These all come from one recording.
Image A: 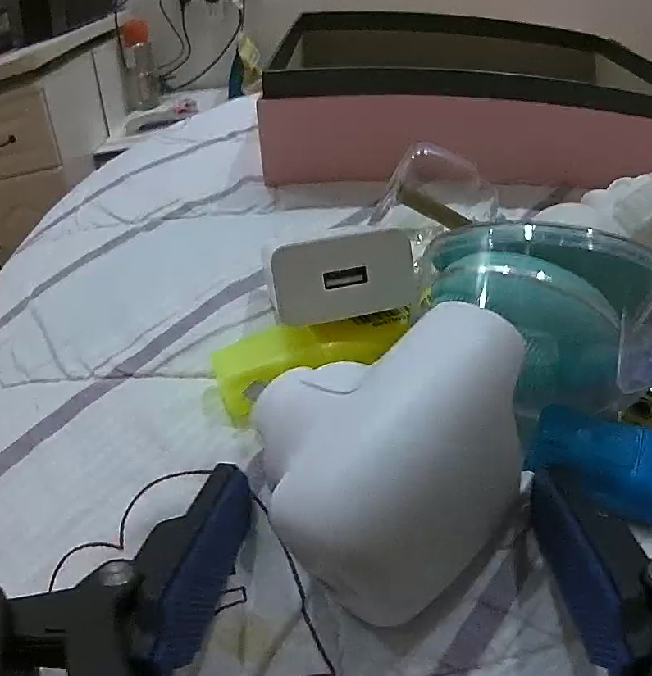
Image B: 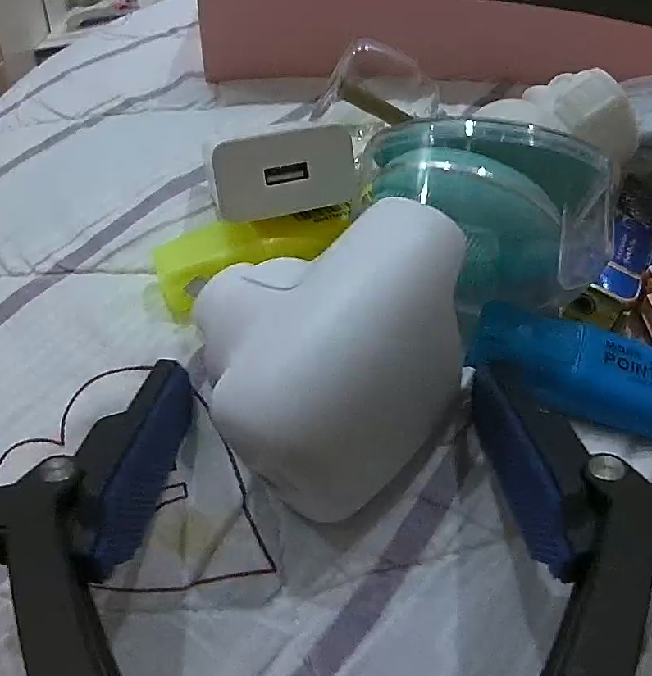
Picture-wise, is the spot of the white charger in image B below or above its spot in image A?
above

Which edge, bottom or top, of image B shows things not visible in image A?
bottom

